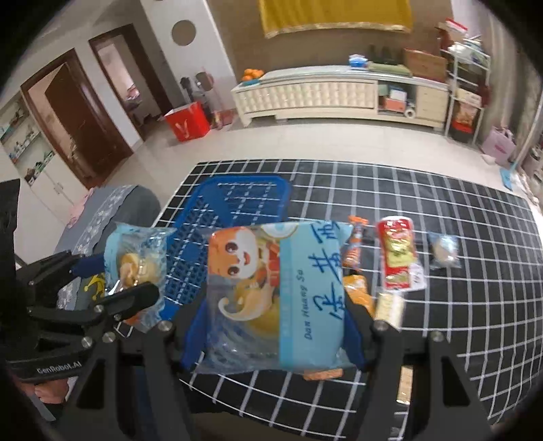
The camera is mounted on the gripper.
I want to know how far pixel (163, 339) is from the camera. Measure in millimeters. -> around 65 millimeters
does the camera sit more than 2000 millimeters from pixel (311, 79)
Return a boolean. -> false
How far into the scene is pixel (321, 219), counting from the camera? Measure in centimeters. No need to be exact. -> around 41 centimeters
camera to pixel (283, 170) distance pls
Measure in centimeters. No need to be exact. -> around 52 centimeters
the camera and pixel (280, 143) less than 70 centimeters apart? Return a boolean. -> false
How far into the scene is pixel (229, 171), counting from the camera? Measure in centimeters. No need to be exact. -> around 58 centimeters
